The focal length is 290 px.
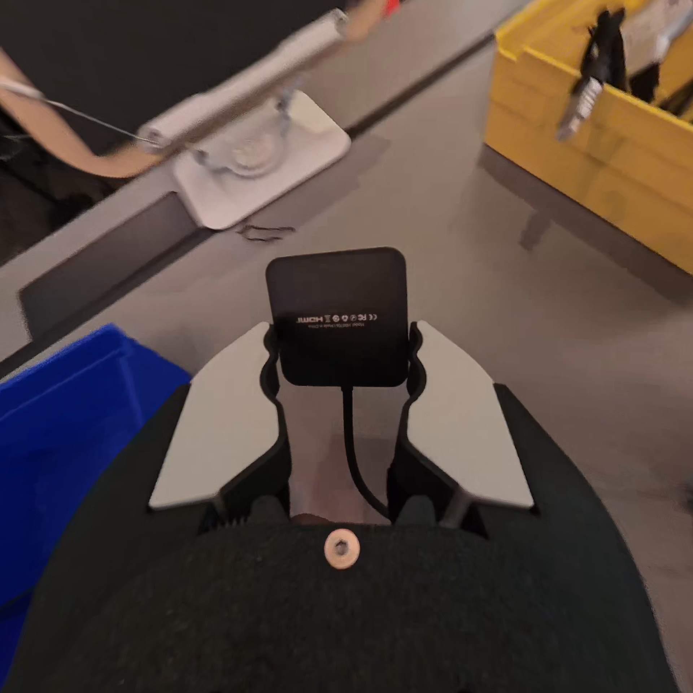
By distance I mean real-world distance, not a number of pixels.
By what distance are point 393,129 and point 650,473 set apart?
457 mm

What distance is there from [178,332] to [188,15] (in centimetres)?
27.4

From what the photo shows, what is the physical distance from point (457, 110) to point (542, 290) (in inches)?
10.79

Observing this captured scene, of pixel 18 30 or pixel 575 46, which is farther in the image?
pixel 575 46

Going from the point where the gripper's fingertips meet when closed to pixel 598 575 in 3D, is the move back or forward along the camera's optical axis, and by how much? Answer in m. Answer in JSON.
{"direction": "back", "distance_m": 0.094}

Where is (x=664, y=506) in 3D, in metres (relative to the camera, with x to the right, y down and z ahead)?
(0.241, 0.122, 0.220)

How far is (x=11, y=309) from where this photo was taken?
0.39 m

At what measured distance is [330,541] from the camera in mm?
51

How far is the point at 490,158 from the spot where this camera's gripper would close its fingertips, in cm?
34.4

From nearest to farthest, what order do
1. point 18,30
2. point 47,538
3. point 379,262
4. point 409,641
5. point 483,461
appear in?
point 409,641 → point 483,461 → point 379,262 → point 18,30 → point 47,538

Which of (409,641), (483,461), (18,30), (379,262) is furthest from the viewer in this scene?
(18,30)

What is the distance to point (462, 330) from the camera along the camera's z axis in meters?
0.29

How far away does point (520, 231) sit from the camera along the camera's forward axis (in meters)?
0.31

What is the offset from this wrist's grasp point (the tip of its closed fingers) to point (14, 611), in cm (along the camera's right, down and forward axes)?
(-27.2, 22.7, 9.6)

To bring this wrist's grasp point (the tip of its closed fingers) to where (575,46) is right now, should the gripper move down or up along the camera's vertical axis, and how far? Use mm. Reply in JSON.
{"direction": "up", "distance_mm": 322}

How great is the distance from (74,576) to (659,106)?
0.46 metres

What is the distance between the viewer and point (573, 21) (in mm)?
297

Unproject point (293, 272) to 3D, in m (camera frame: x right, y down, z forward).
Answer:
(-0.023, -0.032, 0.125)

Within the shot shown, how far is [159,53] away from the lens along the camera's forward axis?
22.5cm

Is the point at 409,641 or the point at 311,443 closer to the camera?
the point at 409,641

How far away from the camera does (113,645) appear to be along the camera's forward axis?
0.04 metres

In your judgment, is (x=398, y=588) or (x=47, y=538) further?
(x=47, y=538)

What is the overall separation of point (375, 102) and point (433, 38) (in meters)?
0.15

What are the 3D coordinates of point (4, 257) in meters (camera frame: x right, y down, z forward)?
(-1.692, -0.442, 1.438)

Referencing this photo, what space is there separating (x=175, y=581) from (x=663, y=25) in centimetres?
55.2

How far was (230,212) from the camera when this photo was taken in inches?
14.99

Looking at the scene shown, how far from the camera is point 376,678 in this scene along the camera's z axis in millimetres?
37
